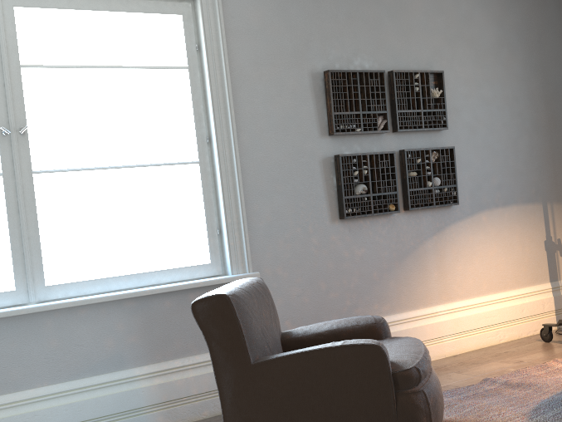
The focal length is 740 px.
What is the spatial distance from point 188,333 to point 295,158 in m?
1.29

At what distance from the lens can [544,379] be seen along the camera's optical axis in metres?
4.06

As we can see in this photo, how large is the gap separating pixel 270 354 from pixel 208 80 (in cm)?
184

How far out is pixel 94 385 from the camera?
3816mm

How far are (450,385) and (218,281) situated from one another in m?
1.48

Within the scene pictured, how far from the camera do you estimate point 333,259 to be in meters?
4.72

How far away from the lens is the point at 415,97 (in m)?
5.11

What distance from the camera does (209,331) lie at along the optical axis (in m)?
2.95

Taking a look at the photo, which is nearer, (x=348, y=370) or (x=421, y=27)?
(x=348, y=370)

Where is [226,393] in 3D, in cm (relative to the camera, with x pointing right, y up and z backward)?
(-22, -73, -293)

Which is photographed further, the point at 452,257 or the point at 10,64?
the point at 452,257

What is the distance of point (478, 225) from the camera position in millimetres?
5438

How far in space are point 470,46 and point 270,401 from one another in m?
3.59

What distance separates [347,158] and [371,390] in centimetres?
219

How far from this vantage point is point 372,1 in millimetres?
5061

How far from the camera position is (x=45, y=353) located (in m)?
3.71

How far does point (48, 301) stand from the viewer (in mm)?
3797

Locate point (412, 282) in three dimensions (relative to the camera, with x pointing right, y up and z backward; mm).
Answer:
(899, -486, -5066)

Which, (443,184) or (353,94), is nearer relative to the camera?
(353,94)

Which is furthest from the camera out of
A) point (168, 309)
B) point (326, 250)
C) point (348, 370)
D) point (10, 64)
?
point (326, 250)

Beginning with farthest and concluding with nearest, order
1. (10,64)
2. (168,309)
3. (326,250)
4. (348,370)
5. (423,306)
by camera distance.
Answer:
(423,306) → (326,250) → (168,309) → (10,64) → (348,370)

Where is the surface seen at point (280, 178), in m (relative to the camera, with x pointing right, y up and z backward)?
(-0.01, 0.20, -4.56)

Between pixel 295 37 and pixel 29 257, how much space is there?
216 cm
